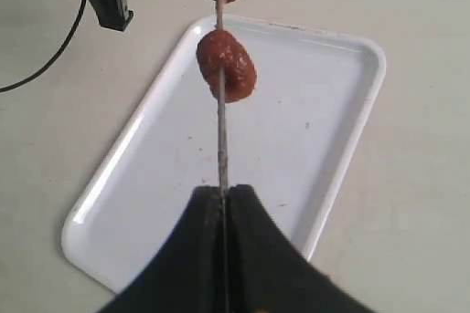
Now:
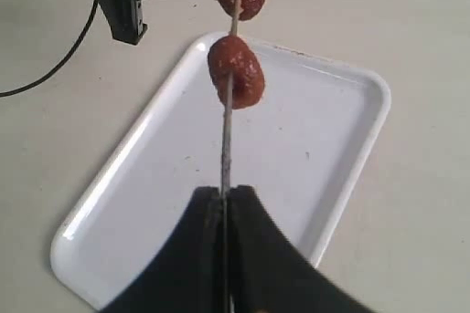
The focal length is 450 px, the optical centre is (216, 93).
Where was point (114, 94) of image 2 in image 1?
[115, 83]
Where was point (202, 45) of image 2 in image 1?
[198, 28]
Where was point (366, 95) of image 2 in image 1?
[362, 61]
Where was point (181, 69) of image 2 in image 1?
[178, 53]
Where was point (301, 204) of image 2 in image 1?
[303, 173]
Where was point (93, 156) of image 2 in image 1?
[98, 143]
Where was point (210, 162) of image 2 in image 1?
[212, 140]
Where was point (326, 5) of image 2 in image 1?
out of view
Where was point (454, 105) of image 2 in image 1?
[450, 64]
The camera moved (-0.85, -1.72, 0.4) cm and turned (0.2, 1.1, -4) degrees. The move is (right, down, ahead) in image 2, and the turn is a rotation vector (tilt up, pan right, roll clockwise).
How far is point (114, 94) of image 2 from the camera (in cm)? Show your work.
Match in image 1: (115, 83)
Lens distortion: small
With the camera's turn undone = (115, 83) rotated by (-0.2, -1.1, 4) degrees = (107, 77)
Parallax in y = 77 - 94 = -17 px
Pixels from centre = 77 - 93 = -16 px
Depth = (focal length × move down - pixels from centre × move ahead) / parallax = (450 × (-1.72) - (-16) × 0.4) / (-17) = (-774 - (-6.4)) / (-17) = -767.6 / (-17) = 45.2 cm
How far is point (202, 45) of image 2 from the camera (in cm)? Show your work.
Match in image 1: (198, 28)
Lens distortion: small
With the camera's turn undone = (198, 28) rotated by (-0.2, -1.1, 4) degrees = (194, 28)
Parallax in y = 28 - 45 = -17 px
Pixels from centre = 28 - 93 = -65 px
Depth = (focal length × move down - pixels from centre × move ahead) / parallax = (450 × (-1.72) - (-65) × 0.4) / (-17) = (-774 - (-26)) / (-17) = -748 / (-17) = 44.0 cm
